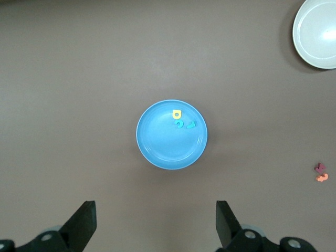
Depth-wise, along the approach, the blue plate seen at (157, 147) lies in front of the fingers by 42.2 centimeters.
